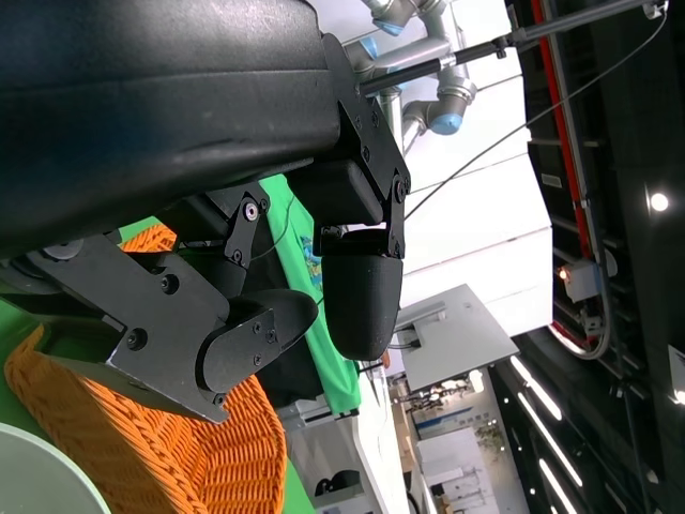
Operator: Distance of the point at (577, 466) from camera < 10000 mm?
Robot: Yes
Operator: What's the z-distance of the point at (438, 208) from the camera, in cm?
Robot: Somewhere near 199.0 cm.
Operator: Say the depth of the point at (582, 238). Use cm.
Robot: 389.4 cm from the camera.
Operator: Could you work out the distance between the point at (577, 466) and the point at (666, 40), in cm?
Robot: Somewhere around 454.1 cm.
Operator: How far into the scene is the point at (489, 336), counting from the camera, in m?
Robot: The camera is 1.355 m from the point at (489, 336).
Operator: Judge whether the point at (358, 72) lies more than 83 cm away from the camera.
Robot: Yes
